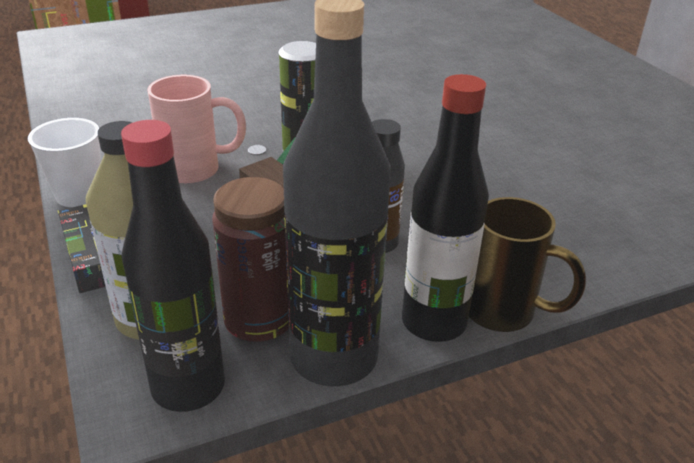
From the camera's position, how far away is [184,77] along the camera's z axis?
80.8 centimetres

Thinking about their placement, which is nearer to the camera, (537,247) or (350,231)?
(350,231)

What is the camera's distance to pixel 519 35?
4.003 feet

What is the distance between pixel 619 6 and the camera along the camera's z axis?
156.92 inches

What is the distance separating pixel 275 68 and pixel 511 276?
625 millimetres

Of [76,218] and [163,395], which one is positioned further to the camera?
[76,218]

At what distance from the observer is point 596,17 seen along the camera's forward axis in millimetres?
3841

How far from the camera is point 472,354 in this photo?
1.994ft

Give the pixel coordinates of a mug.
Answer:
(518,265)

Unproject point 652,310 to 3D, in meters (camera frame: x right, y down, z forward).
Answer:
(0.299, 0.077, 0.687)

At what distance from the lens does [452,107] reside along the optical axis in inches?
19.83

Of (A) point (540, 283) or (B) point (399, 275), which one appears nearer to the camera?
(A) point (540, 283)

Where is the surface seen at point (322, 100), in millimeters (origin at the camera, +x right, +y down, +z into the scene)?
(-16, -84, 451)

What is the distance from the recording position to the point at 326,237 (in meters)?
0.485

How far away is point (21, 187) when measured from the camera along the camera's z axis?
2.359m

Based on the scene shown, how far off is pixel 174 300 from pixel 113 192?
109 mm

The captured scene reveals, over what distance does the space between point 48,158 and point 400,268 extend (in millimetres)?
379

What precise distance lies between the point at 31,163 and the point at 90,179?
1.921 metres
